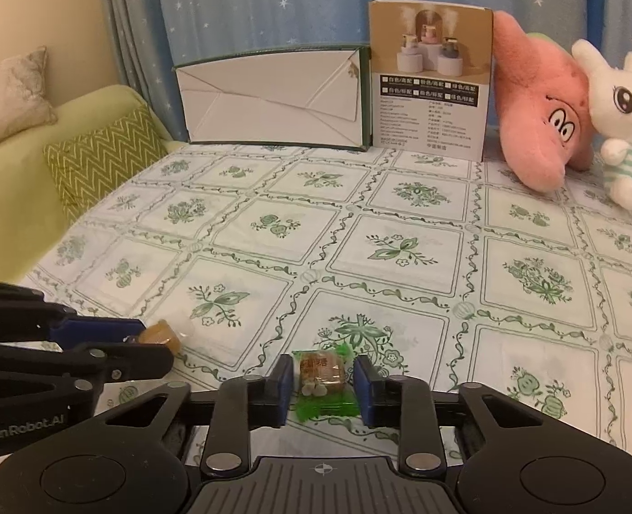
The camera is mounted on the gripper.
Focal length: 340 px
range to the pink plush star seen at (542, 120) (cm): 28.3
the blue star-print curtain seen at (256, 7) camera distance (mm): 706
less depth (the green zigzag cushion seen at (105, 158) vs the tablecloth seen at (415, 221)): tablecloth
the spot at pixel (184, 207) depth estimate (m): 0.321
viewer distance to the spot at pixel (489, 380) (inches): 6.0
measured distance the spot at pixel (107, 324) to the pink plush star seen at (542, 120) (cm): 41.2
